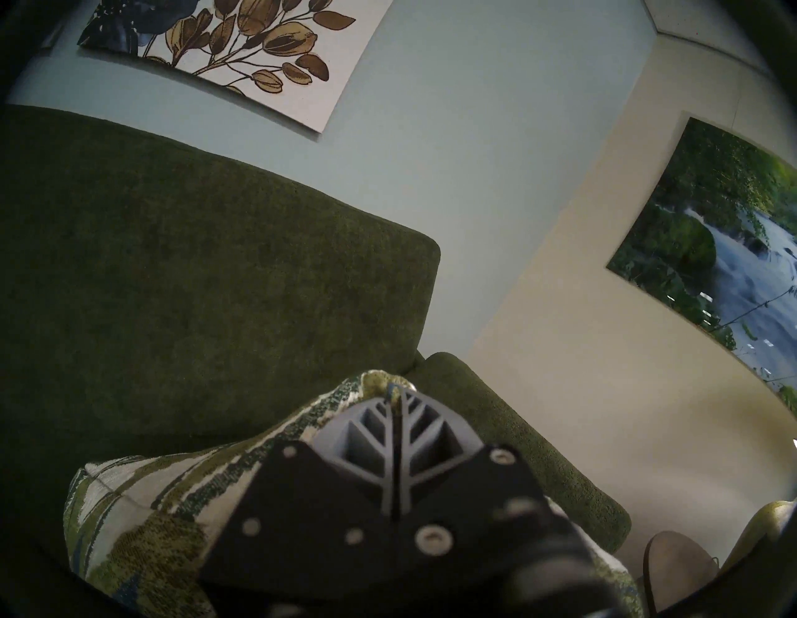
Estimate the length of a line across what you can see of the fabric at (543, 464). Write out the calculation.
True size ≈ 45.9 cm
Edge pixels: (423, 361), (626, 536)
Size in the image = √((626 - 423)² + (536 - 361)²) = 268 px
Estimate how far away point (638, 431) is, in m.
1.075
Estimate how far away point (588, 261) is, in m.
1.316
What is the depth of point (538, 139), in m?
1.077
